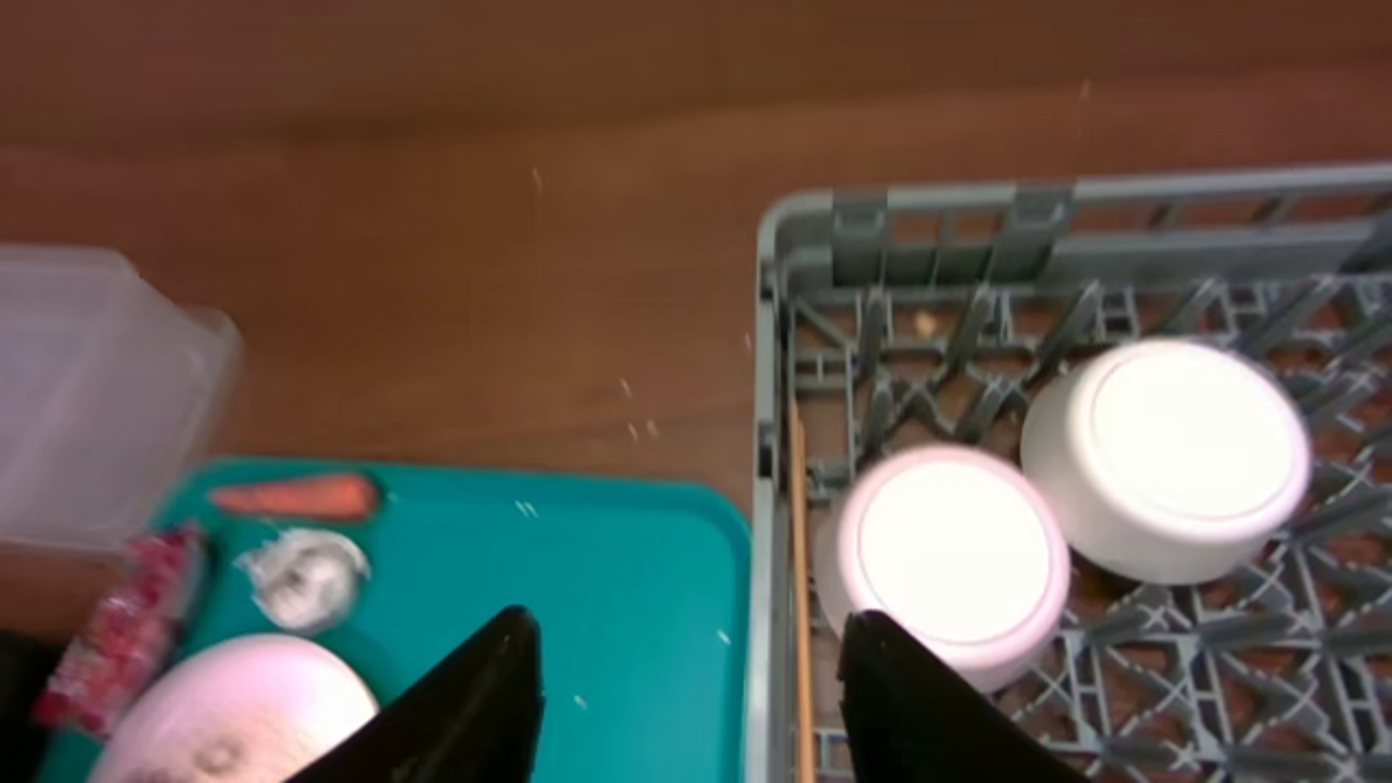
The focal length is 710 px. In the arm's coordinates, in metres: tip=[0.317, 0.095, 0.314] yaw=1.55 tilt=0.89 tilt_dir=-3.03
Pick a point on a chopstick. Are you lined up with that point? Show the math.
Chopstick: pixel (805, 618)
Going straight down, the gripper lands at: (776, 704)
Error right in the image ≈ 0.014 m
Error up in the image ≈ 0.043 m
Image right, in the arm's axes = (cos(yaw), sin(yaw)) = (cos(1.55), sin(1.55)) = (0.021, 1.000)
Image up, in the arm's axes = (-sin(yaw), cos(yaw)) = (-1.000, 0.021)
Move = error right × image right + error up × image up = 0.014 × (0.021, 1.000) + 0.043 × (-1.000, 0.021) = (-0.043, 0.015) m
Goal = tip + move = (0.317, 0.095) + (-0.043, 0.015) = (0.274, 0.110) m
Distance to move = √((-0.043)² + 0.015²) = 0.046 m
Lined up (within 0.02 m)? 0.046 ≥ 0.02, so no
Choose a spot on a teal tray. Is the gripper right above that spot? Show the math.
Teal tray: pixel (620, 564)
Going straight down, the gripper lands at: (776, 704)
Error right in the image ≈ -0.094 m
Error up in the image ≈ 0.079 m
Image right, in the arm's axes = (cos(yaw), sin(yaw)) = (cos(1.55), sin(1.55)) = (0.021, 1.000)
Image up, in the arm's axes = (-sin(yaw), cos(yaw)) = (-1.000, 0.021)
Move = error right × image right + error up × image up = -0.094 × (0.021, 1.000) + 0.079 × (-1.000, 0.021) = (-0.081, -0.092) m
Goal = tip + move = (0.317, 0.095) + (-0.081, -0.092) = (0.236, 0.003) m
Distance to move = √((-0.081)² + (-0.092)²) = 0.123 m
Lined up (within 0.02 m)? 0.123 ≥ 0.02, so no
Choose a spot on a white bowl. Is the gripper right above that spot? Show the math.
White bowl: pixel (1162, 442)
Going straight down, the gripper lands at: (776, 704)
Error right in the image ≈ 0.176 m
Error up in the image ≈ 0.107 m
Image right, in the arm's axes = (cos(yaw), sin(yaw)) = (cos(1.55), sin(1.55)) = (0.021, 1.000)
Image up, in the arm's axes = (-sin(yaw), cos(yaw)) = (-1.000, 0.021)
Move = error right × image right + error up × image up = 0.176 × (0.021, 1.000) + 0.107 × (-1.000, 0.021) = (-0.103, 0.178) m
Goal = tip + move = (0.317, 0.095) + (-0.103, 0.178) = (0.214, 0.273) m
Distance to move = √((-0.103)² + 0.178²) = 0.206 m
Lined up (within 0.02 m)? 0.206 ≥ 0.02, so no
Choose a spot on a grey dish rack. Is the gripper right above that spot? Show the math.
Grey dish rack: pixel (945, 292)
Going straight down, the gripper lands at: (776, 704)
Error right in the image ≈ 0.112 m
Error up in the image ≈ 0.240 m
Image right, in the arm's axes = (cos(yaw), sin(yaw)) = (cos(1.55), sin(1.55)) = (0.021, 1.000)
Image up, in the arm's axes = (-sin(yaw), cos(yaw)) = (-1.000, 0.021)
Move = error right × image right + error up × image up = 0.112 × (0.021, 1.000) + 0.240 × (-1.000, 0.021) = (-0.238, 0.117) m
Goal = tip + move = (0.317, 0.095) + (-0.238, 0.117) = (0.079, 0.212) m
Distance to move = √((-0.238)² + 0.117²) = 0.265 m
Lined up (within 0.02 m)? 0.265 ≥ 0.02, so no
